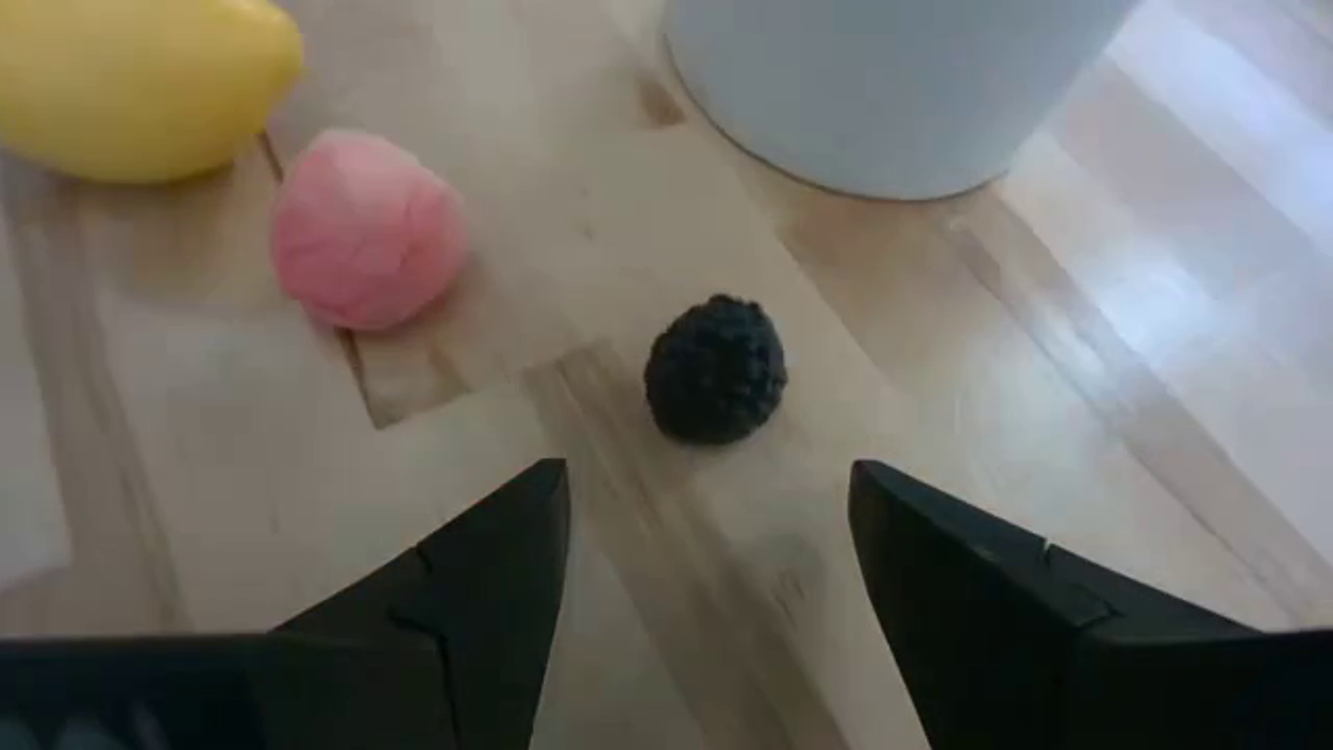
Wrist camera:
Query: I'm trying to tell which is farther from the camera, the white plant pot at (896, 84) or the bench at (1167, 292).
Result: The bench
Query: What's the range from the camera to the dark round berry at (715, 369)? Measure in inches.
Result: Approx. 4.2 in
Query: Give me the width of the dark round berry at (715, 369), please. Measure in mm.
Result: Approx. 24 mm
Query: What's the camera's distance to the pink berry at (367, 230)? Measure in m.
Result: Approx. 0.105 m
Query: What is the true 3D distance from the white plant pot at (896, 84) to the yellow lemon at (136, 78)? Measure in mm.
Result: Approx. 130 mm
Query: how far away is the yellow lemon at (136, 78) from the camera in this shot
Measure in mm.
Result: Approx. 106 mm
